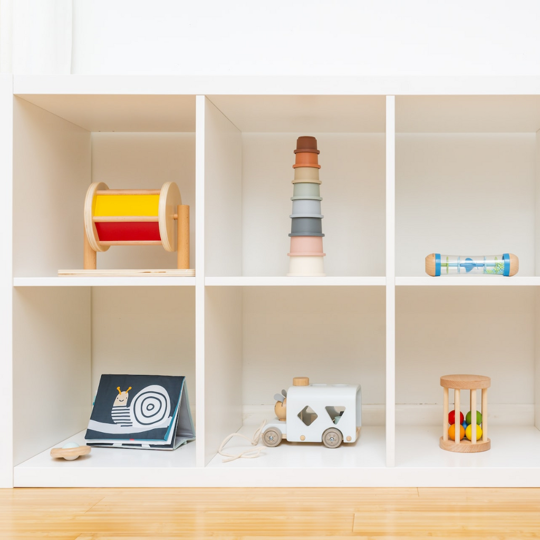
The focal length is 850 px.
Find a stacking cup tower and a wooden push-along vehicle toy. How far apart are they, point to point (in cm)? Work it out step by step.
Stacking cup tower: at (306, 212), depth ≈ 158.2 cm
Wooden push-along vehicle toy: at (316, 413), depth ≈ 157.6 cm
Gap across the image ≈ 37.5 cm
Depth gap = 158.2 - 157.6 = 0.6 cm
Total distance = √(gap across the image² + depth gap²) = √(37.5² + 0.6²) = 37.5 cm
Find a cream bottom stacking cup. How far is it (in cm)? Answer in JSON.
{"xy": [306, 265], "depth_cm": 157.5}
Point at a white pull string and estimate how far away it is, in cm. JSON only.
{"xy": [245, 452], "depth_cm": 151.5}
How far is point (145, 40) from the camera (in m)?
1.796
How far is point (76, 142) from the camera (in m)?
1.698
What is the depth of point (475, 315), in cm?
175.5
